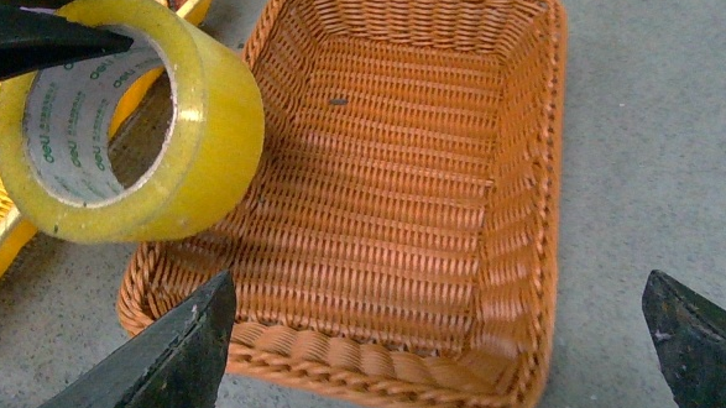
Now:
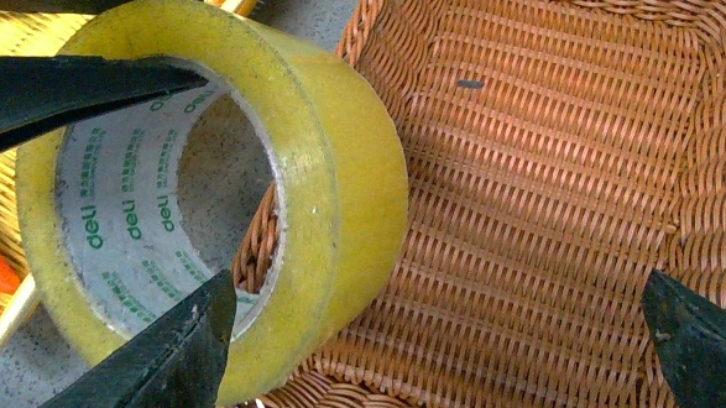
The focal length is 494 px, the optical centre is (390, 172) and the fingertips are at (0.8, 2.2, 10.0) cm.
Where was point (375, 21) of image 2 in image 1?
[259, 56]
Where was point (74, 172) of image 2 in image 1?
[36, 110]
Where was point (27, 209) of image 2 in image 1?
[1, 135]
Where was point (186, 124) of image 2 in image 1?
[114, 97]
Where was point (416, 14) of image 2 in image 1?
[293, 56]
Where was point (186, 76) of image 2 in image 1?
[118, 36]
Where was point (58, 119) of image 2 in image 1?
[33, 56]
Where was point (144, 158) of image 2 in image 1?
[84, 115]
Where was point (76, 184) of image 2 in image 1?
[37, 119]
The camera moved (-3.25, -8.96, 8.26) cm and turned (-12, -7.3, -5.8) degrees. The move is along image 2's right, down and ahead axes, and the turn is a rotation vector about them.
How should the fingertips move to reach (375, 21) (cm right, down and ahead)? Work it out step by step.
In image 1: (259, 56)
Lens distortion: small
With the camera's turn undone = (259, 56) rotated by (12, 7.3, 5.8) degrees = (336, -67)
Disparity in y = -67 − 21 = -88 px
Pixels from centre = -67 − 172 = -239 px
Depth = (focal length × move down − pixels from centre × move ahead) ÷ disparity = (494 × (-8.96) − (-239) × 8.26) ÷ (-88) = (-4426.24 − (-1974.14)) ÷ (-88) = -2452.1 ÷ (-88) = 27.9 cm
Right of the camera = (x − centre x) × depth ÷ focal length = (375 − 390) × 27.9 ÷ 494 = -0.8 cm
Down from the camera = (y − centre y) × depth ÷ focal length = (21 − 172) × 27.9 ÷ 494 = -8.5 cm
From the fingertips = (right, down, depth) − fingertips = (-0.8, -8.5, 27.9) − (0.8, 2.2, 10.0) = (-1.6, -10.7, 17.9) cm
Would closing now pinch that exact spot? no
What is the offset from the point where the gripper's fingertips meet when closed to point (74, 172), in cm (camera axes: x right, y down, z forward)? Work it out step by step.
In image 1: (36, 110)
Lens distortion: small
With the camera's turn undone = (36, 110) rotated by (12, 7.3, 5.8) degrees = (120, -22)
Disparity in y = -22 − 172 = -194 px
Pixels from centre = -22 − 172 = -194 px
Depth = (focal length × move down − pixels from centre × move ahead) ÷ disparity = (494 × (-8.96) − (-194) × 8.26) ÷ (-194) = (-4426.24 − (-1602.44)) ÷ (-194) = -2823.8 ÷ (-194) = 14.6 cm
Right of the camera = (x − centre x) × depth ÷ focal length = (74 − 390) × 14.6 ÷ 494 = -9.3 cm
Down from the camera = (y − centre y) × depth ÷ focal length = (172 − 172) × 14.6 ÷ 494 = 0.0 cm
From the fingertips = (right, down, depth) − fingertips = (-9.3, 0.0, 14.6) − (0.8, 2.2, 10.0) = (-10.1, -2.2, 4.6) cm
Would closing now pinch that exact spot? no
